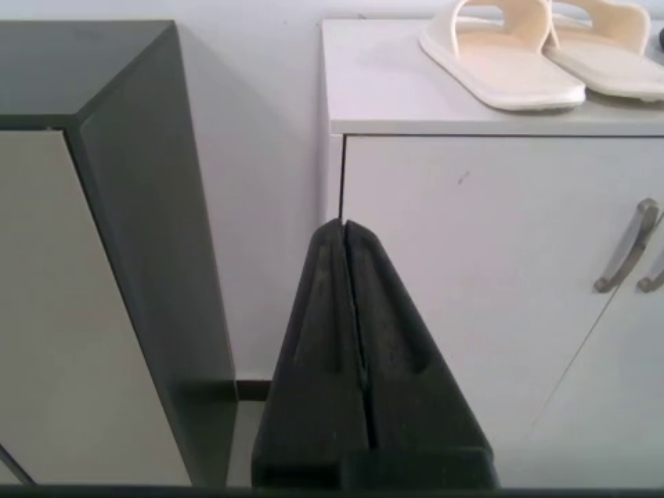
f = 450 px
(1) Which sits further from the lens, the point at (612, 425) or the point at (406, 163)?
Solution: The point at (612, 425).
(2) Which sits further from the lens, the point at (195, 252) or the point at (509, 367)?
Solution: The point at (195, 252).
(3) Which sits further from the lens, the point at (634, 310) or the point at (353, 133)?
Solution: The point at (634, 310).
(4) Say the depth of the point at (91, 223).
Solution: Around 33.8 centimetres.
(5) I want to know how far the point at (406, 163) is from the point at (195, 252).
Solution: Around 38.1 centimetres.
